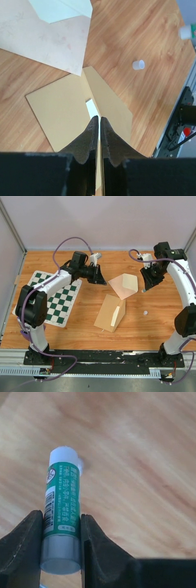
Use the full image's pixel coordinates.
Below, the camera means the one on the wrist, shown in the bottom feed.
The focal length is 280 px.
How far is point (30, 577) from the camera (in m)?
0.108
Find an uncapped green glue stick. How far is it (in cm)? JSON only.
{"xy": [62, 493], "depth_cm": 14.4}
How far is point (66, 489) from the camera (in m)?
0.147
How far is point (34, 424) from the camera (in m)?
0.318
